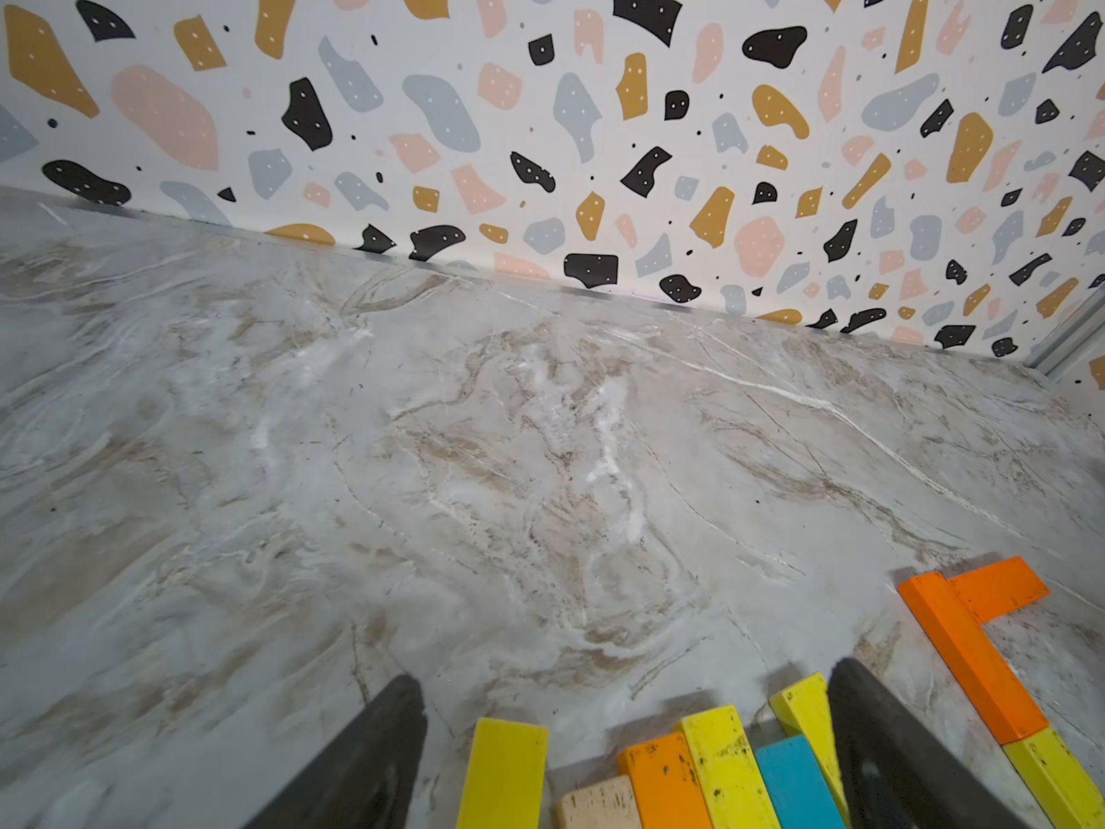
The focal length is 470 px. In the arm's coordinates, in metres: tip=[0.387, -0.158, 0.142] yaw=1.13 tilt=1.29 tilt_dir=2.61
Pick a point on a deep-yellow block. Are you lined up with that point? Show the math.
Deep-yellow block: pixel (508, 752)
Spot straight below the gripper: (524, 810)
Gap right in the picture ≈ -0.009 m
Gap up in the picture ≈ 0.017 m
Picture right, in the arm's axes = (cos(yaw), sin(yaw)) = (cos(1.13), sin(1.13)) = (0.427, 0.904)
Picture up, in the arm's axes = (-sin(yaw), cos(yaw)) = (-0.904, 0.427)
Move = gap right * picture right + gap up * picture up = -0.009 * (0.427, 0.904) + 0.017 * (-0.904, 0.427) = (-0.019, -0.001) m
New position = tip + move = (0.387, -0.158) + (-0.019, -0.001) = (0.368, -0.159) m
Length of the move = sqrt((-0.019)^2 + (-0.001)^2) = 0.019 m
Lined up (within 0.02 m)? 0.019 < 0.02, so yes
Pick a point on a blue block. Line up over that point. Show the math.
Blue block: pixel (789, 767)
Spot straight below the gripper: (524, 810)
Gap right in the picture ≈ 0.116 m
Gap up in the picture ≈ 0.018 m
Picture right, in the arm's axes = (cos(yaw), sin(yaw)) = (cos(1.13), sin(1.13)) = (0.427, 0.904)
Picture up, in the arm's axes = (-sin(yaw), cos(yaw)) = (-0.904, 0.427)
Move = gap right * picture right + gap up * picture up = 0.116 * (0.427, 0.904) + 0.018 * (-0.904, 0.427) = (0.033, 0.113) m
New position = tip + move = (0.387, -0.158) + (0.033, 0.113) = (0.420, -0.045) m
Length of the move = sqrt(0.033^2 + 0.113^2) = 0.118 m
Lined up already (within 0.02 m)? 0.118 >= 0.02, so no
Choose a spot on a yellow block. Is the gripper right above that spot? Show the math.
Yellow block: pixel (1056, 778)
Spot straight below the gripper: (524, 810)
Gap right in the picture ≈ 0.276 m
Gap up in the picture ≈ 0.023 m
Picture right, in the arm's axes = (cos(yaw), sin(yaw)) = (cos(1.13), sin(1.13)) = (0.427, 0.904)
Picture up, in the arm's axes = (-sin(yaw), cos(yaw)) = (-0.904, 0.427)
Move = gap right * picture right + gap up * picture up = 0.276 * (0.427, 0.904) + 0.023 * (-0.904, 0.427) = (0.097, 0.259) m
New position = tip + move = (0.387, -0.158) + (0.097, 0.259) = (0.484, 0.101) m
Length of the move = sqrt(0.097^2 + 0.259^2) = 0.277 m
Lined up (within 0.02 m)? 0.277 >= 0.02, so no
